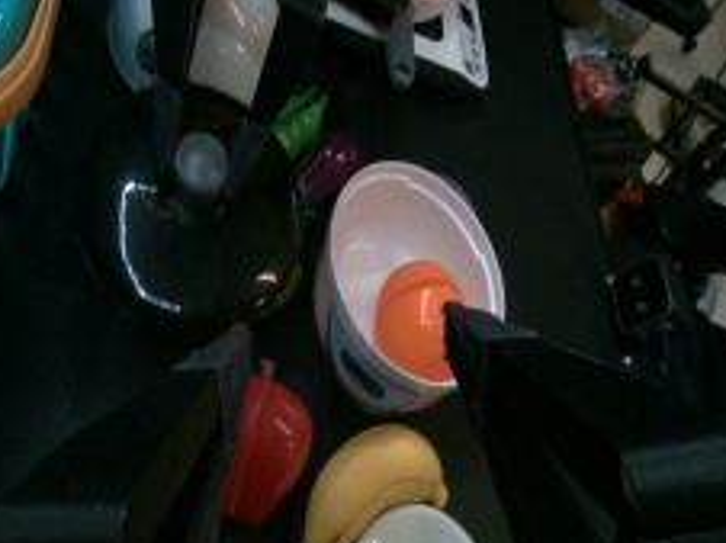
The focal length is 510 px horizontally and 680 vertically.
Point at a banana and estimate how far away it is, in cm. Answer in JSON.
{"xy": [377, 470], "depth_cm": 25.9}
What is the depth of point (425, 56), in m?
0.417
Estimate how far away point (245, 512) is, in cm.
22.9
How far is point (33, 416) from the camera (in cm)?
23.7
